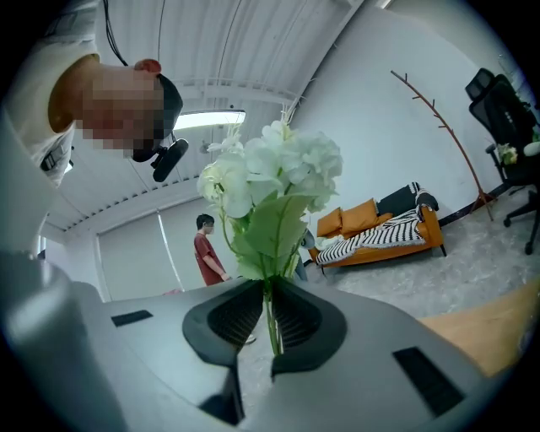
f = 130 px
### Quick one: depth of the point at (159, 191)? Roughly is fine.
7 feet

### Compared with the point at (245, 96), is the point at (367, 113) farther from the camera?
nope

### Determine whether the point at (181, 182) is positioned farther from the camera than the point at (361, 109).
yep

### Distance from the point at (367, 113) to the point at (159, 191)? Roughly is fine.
13 feet

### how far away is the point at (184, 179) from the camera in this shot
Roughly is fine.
8 feet

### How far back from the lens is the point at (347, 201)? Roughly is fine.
6 feet

